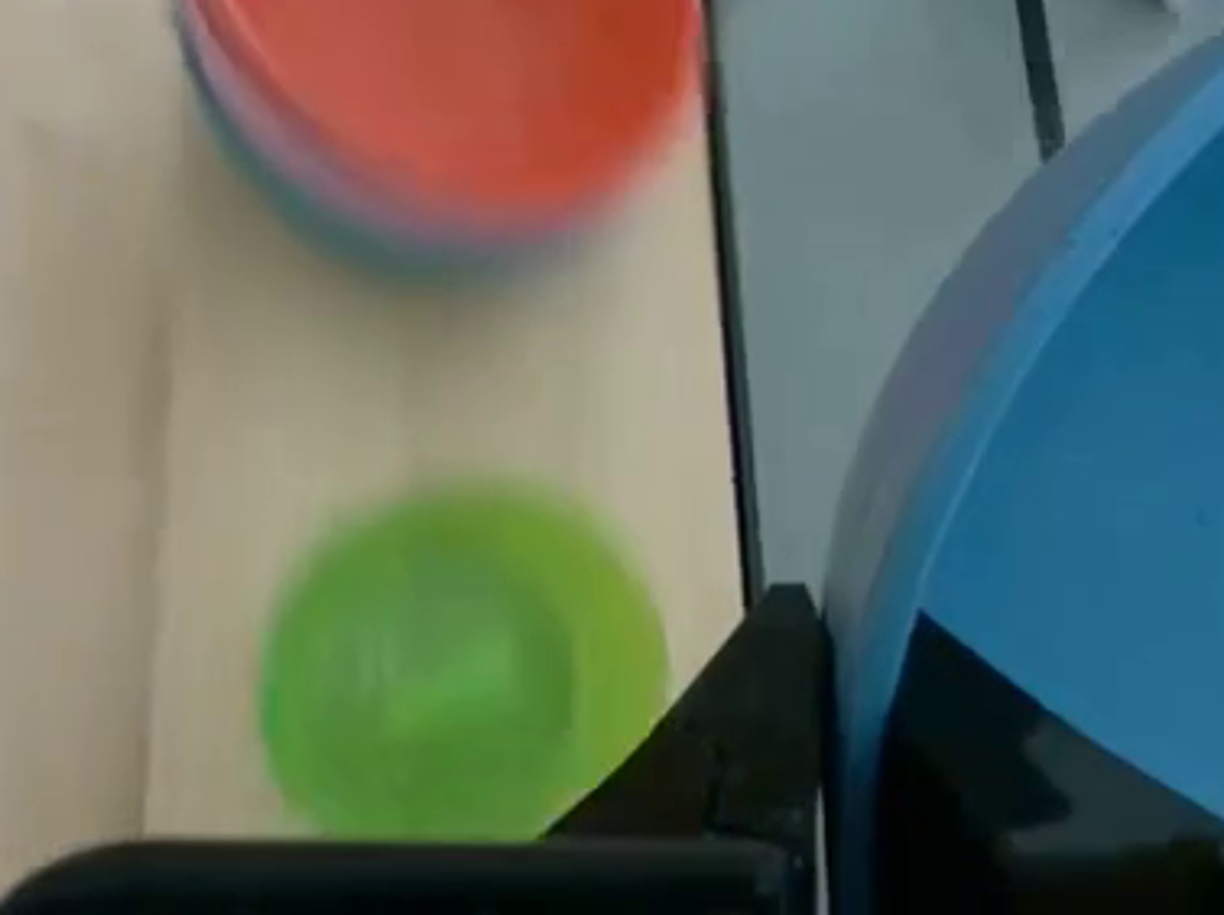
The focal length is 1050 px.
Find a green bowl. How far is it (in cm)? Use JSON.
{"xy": [465, 644], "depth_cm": 34.5}
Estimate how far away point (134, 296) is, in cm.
37.1
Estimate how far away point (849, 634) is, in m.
0.086
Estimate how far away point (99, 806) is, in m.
0.329
